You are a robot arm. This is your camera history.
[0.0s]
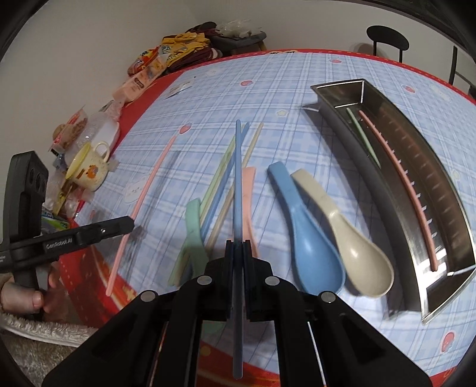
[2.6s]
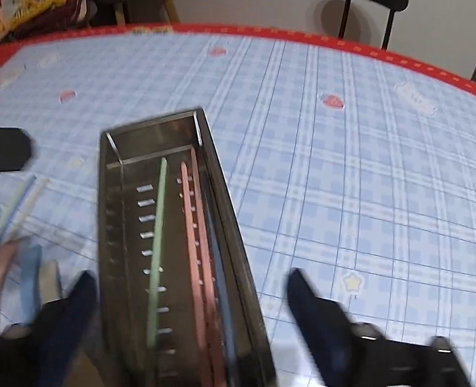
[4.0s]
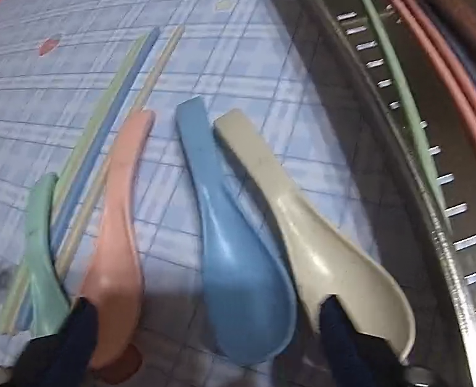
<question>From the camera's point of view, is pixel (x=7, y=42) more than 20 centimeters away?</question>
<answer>yes</answer>
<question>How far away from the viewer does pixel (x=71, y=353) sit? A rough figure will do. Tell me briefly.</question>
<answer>It's roughly 8 centimeters from the lens.</answer>
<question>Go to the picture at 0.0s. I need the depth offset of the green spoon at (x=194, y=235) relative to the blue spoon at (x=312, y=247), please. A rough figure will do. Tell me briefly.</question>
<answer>5 centimeters farther.</answer>
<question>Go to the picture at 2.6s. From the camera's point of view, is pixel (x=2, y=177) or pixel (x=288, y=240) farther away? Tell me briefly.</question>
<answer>Pixel (x=2, y=177) is more distant.</answer>
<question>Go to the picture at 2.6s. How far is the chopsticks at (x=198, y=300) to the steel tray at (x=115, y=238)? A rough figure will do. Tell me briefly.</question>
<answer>Best guess: 8 centimeters.</answer>
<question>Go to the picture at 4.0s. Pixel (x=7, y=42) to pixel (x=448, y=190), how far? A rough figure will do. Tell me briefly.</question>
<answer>Just about 44 centimeters.</answer>
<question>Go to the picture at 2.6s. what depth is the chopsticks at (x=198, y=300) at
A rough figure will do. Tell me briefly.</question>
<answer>Somewhere near 20 centimeters.</answer>
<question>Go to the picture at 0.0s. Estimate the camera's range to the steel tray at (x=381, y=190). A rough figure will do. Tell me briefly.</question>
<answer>It's 12 centimeters away.</answer>
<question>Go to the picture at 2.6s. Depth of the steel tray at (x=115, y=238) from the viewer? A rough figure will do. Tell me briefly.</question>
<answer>It's 20 centimeters away.</answer>
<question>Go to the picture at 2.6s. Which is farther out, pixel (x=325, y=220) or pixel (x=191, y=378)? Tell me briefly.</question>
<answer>My answer is pixel (x=325, y=220).</answer>
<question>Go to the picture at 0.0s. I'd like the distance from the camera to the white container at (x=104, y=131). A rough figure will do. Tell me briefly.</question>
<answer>The white container at (x=104, y=131) sits about 36 centimeters away.</answer>
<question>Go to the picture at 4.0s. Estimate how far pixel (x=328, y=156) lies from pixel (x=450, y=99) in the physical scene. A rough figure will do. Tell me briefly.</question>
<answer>I get 8 centimeters.</answer>
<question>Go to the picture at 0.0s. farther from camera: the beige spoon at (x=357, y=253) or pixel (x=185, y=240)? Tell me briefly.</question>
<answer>Pixel (x=185, y=240) is deeper.</answer>
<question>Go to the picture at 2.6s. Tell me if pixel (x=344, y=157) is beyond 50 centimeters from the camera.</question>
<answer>no</answer>
